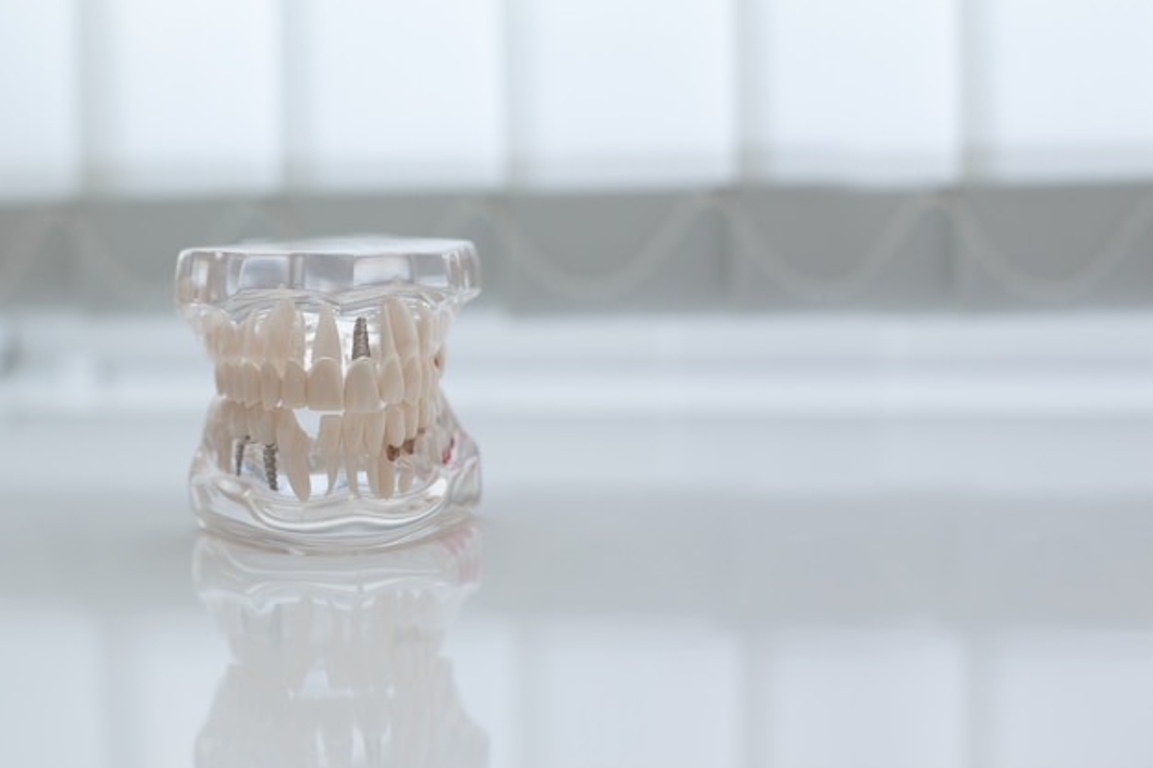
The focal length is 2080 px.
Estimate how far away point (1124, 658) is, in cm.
40.1
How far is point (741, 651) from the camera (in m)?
0.411
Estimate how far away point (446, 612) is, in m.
0.439
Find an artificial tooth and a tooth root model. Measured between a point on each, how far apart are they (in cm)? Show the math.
Artificial tooth: at (293, 453), depth ≈ 46.9 cm
Tooth root model: at (328, 389), depth ≈ 46.7 cm
Offset across the image ≈ 1.7 cm
Depth offset = 46.9 - 46.7 = 0.2 cm
Distance = sqrt(offset across the image^2 + depth offset^2) = sqrt(1.7^2 + 0.2^2) = 1.7 cm
